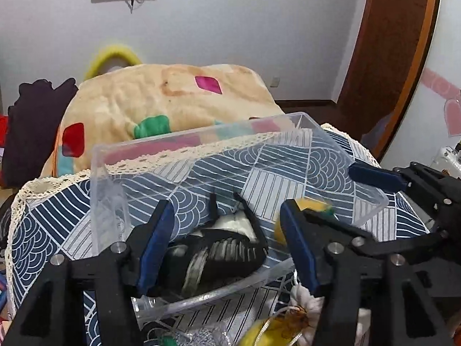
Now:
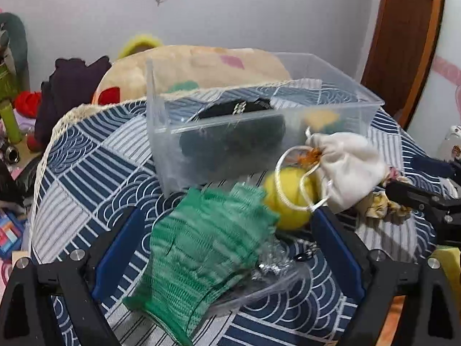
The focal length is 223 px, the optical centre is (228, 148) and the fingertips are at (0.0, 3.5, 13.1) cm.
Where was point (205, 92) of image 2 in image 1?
[172, 163]
